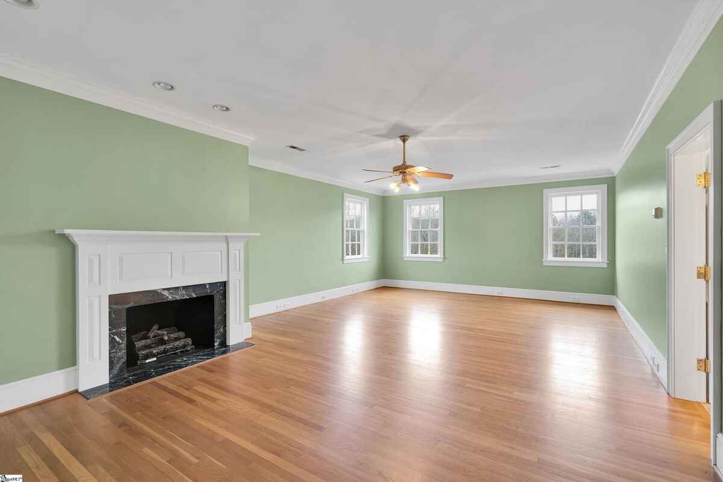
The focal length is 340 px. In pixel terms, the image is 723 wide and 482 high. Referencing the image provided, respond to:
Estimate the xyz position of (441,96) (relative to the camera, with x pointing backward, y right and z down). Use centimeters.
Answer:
(-319, 75, -135)

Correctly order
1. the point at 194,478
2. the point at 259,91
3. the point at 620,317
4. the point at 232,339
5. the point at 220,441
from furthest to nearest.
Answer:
the point at 620,317 → the point at 232,339 → the point at 259,91 → the point at 220,441 → the point at 194,478

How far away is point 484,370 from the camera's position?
11.1 feet

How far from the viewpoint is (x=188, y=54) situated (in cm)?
255

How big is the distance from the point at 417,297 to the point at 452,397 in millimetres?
4765

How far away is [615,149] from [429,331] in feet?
12.5

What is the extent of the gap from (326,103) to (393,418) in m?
2.85

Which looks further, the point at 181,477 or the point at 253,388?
the point at 253,388

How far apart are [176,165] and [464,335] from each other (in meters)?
4.10

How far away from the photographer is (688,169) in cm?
267

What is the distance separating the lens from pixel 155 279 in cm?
346

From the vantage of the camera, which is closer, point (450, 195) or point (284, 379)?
point (284, 379)

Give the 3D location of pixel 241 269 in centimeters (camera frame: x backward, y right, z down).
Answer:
(-432, -150, 35)

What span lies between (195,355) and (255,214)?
8.07 feet

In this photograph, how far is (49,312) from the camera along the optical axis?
9.32 ft

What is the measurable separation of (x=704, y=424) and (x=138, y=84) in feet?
16.7

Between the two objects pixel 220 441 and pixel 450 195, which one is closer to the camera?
pixel 220 441

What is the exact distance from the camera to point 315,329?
4961mm

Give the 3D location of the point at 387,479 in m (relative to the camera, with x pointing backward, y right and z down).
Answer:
(-1.84, 0.14, 1.28)

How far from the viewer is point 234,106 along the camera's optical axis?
3506 mm

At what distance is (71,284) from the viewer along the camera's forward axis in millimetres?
2957

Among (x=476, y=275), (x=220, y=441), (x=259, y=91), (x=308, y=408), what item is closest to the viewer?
(x=220, y=441)

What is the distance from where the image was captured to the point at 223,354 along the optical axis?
12.7ft
